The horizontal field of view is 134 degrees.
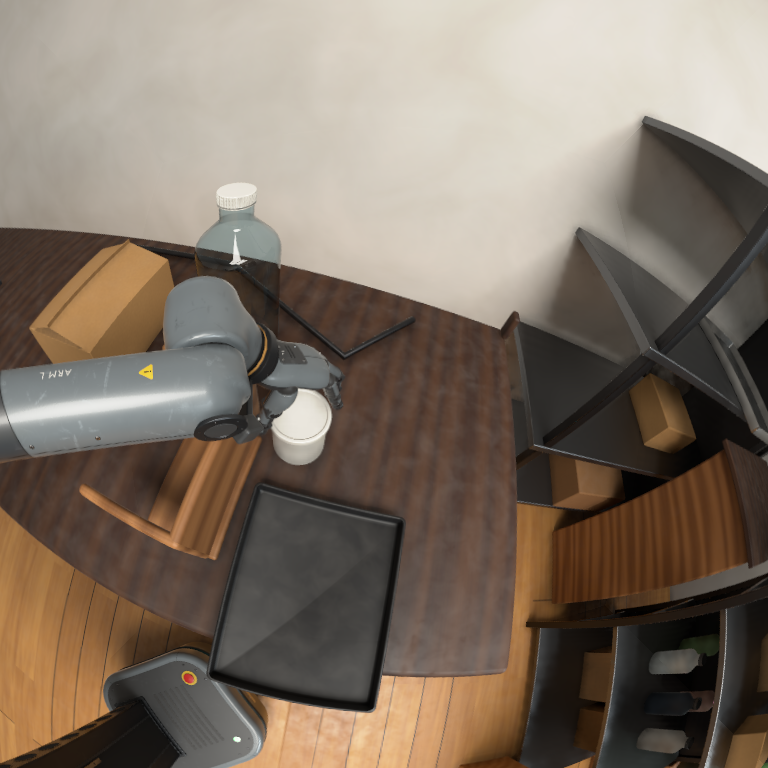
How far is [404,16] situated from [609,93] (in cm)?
54.6

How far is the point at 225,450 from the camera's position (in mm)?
332

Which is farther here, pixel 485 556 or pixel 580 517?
pixel 580 517

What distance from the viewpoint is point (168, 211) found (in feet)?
3.041

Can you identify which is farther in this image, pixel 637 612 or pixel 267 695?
pixel 637 612

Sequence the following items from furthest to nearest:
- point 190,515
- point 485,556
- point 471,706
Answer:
point 471,706 → point 485,556 → point 190,515

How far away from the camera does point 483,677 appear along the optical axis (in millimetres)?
903

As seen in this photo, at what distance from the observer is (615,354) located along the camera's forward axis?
1.160 metres

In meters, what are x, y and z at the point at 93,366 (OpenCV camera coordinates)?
(-0.194, -0.012, 0.158)

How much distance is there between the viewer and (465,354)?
76.7 cm

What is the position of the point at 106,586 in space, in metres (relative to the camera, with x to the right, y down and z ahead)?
(-0.432, 0.316, 0.307)

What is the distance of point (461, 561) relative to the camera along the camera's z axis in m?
0.486

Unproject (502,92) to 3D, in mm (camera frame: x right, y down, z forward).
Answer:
(296, -727, 548)

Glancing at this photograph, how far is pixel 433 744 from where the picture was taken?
695 mm

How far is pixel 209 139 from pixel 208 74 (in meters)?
0.223

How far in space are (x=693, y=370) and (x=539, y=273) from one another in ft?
1.947

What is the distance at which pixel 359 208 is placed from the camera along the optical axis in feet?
2.938

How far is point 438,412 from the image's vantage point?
650 mm

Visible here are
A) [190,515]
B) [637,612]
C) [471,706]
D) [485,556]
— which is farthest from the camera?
[637,612]

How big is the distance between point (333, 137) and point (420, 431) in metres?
0.805

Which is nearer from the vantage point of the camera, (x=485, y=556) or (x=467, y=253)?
(x=485, y=556)

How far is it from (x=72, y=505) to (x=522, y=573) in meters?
1.574

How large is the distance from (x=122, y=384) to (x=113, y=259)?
54.0 centimetres
